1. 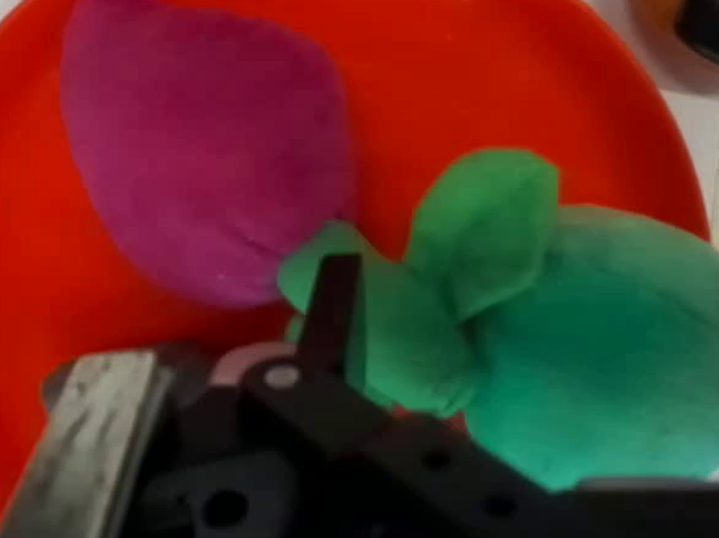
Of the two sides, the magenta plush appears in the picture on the left.
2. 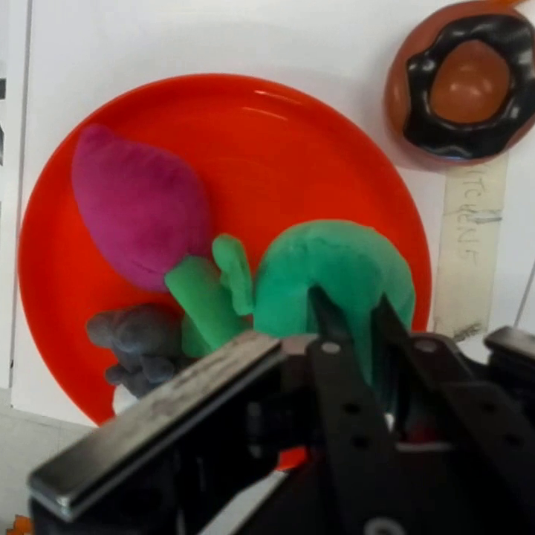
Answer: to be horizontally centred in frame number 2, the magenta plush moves right.
